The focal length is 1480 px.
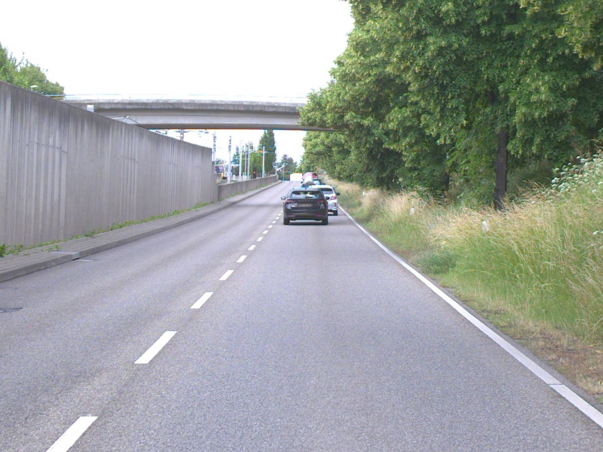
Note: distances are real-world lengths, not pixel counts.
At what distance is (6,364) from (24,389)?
1.49 metres

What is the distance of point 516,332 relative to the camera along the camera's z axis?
16106 millimetres

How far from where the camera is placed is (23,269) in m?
24.9

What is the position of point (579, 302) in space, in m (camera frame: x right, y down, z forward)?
(3.33, 0.91, 17.68)

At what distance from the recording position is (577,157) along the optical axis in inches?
1241

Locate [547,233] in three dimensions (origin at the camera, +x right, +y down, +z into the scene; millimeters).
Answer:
(3476, 104, 20873)

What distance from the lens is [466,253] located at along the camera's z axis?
84.6ft

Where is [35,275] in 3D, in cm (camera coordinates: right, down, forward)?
(-456, 84, 2548)

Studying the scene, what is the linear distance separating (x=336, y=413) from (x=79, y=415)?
1745 mm

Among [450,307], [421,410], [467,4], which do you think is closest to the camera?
[421,410]

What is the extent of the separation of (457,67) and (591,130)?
17.9 ft

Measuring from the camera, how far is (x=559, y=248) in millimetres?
19854

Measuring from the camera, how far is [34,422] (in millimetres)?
9826

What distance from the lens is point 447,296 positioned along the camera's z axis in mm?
21333

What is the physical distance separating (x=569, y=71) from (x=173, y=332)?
17795 mm

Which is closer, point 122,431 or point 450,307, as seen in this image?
point 122,431

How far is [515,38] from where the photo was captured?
106 feet

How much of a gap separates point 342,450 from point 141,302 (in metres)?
11.2

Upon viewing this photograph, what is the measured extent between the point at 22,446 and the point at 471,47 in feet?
79.4

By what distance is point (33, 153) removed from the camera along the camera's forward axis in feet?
99.9

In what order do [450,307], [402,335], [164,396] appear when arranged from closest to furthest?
[164,396] → [402,335] → [450,307]

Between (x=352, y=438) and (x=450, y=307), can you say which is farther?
(x=450, y=307)

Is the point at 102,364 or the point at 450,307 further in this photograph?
the point at 450,307
